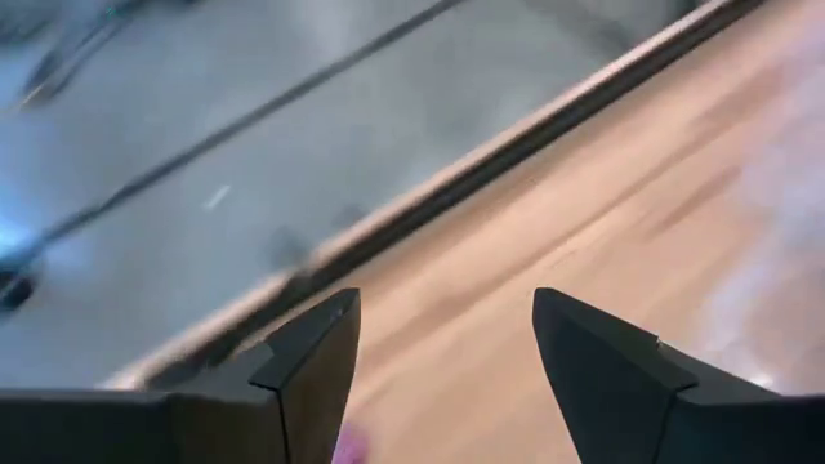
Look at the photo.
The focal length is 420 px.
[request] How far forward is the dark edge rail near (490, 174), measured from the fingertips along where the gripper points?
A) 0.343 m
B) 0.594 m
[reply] A
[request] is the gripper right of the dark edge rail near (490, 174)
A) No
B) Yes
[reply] A
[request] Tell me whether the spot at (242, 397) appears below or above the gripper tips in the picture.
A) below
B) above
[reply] A
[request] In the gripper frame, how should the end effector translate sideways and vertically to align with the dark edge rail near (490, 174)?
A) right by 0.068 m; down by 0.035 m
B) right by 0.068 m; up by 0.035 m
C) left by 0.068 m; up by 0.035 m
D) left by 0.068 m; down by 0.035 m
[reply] A
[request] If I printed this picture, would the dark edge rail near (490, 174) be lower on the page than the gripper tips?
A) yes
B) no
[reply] B
